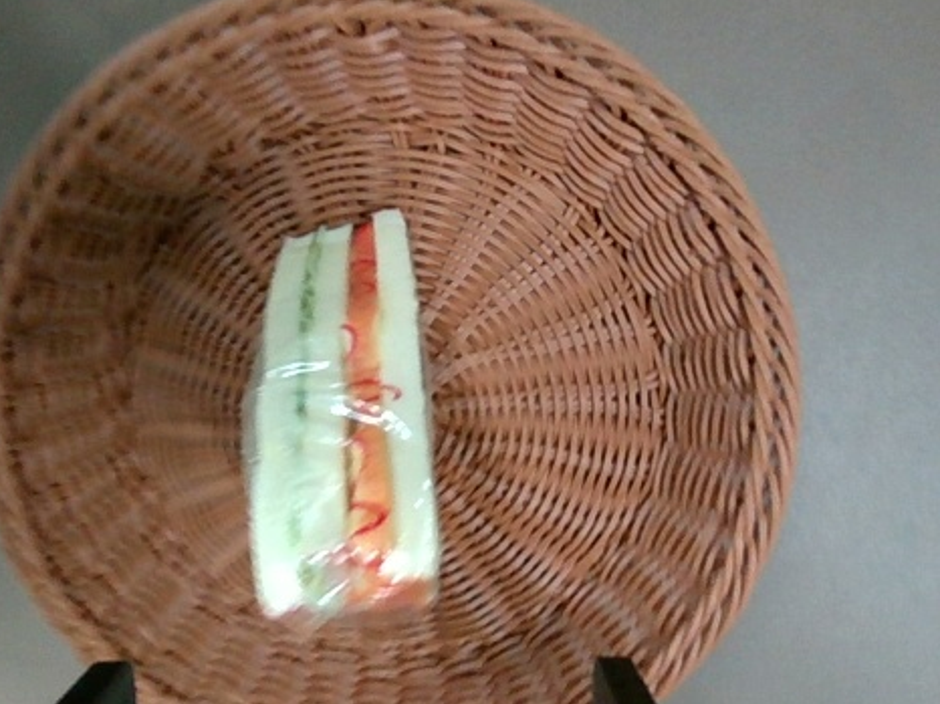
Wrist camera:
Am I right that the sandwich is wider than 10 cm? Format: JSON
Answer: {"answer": false}
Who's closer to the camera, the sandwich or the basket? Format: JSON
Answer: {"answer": "sandwich"}
